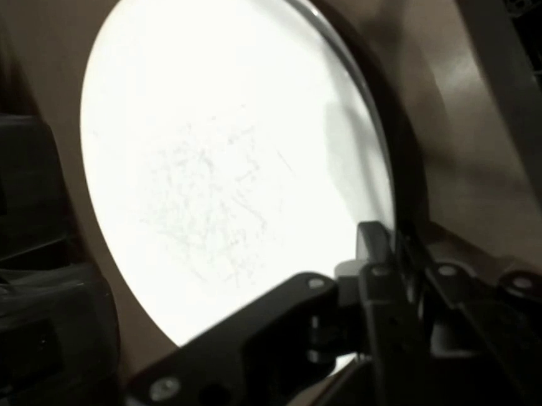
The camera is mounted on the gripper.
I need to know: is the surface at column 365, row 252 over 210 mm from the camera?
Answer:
No
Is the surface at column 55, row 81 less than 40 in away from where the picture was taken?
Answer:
Yes
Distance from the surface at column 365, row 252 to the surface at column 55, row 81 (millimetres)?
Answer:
Approximately 431 mm
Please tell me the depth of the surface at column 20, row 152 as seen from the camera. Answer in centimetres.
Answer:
Approximately 51.8 cm
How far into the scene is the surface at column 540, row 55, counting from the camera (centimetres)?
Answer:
Approximately 40.5 cm
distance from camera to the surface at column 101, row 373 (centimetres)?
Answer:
Approximately 52.2 cm
